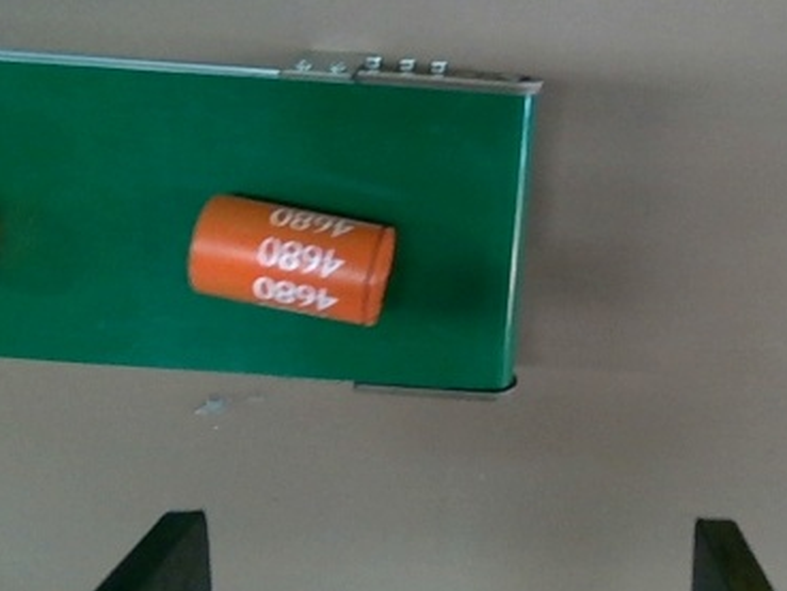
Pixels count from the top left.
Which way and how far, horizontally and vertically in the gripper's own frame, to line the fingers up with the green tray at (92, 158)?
left 0.179 meters, then up 0.071 meters
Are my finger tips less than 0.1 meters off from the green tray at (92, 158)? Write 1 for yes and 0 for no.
0
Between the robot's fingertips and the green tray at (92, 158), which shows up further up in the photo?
the green tray at (92, 158)
